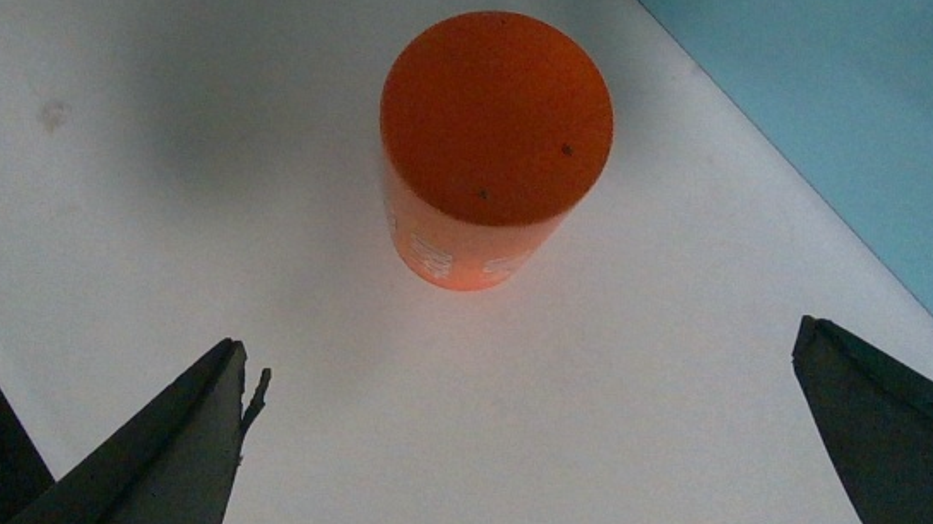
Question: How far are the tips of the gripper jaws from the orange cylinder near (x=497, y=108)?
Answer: approx 0.051 meters

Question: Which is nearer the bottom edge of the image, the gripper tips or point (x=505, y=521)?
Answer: point (x=505, y=521)

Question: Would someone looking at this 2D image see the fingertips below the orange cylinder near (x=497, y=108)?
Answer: yes

